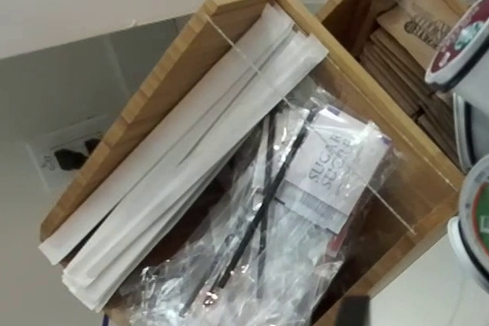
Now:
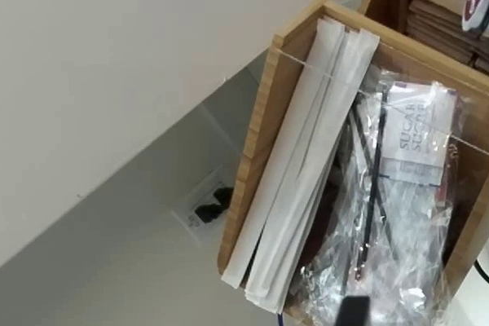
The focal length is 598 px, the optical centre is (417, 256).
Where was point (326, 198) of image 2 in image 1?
[204, 199]
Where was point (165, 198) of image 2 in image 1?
[24, 126]
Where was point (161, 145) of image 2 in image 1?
[42, 67]
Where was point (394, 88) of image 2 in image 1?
[324, 111]
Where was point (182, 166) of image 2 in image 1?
[59, 99]
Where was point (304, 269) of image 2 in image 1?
[147, 270]
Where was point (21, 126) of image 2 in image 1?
out of view
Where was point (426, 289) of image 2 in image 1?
out of view
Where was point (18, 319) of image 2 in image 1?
out of view
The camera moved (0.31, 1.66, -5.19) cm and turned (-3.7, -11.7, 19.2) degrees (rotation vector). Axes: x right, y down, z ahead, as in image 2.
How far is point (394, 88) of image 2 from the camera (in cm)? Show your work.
Same point in image 1: (324, 111)
Lens distortion: small
Corrected for the turn = (324, 111) rotated by (3.7, 11.7, -19.2) degrees = (395, 92)
Shift in y = 92 − 88 = 4 px, too small to triangulate
Depth ≈ 39.5 cm
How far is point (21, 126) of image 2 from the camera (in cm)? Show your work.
Same point in image 1: out of view, so can't triangulate
Depth ≈ 34.8 cm
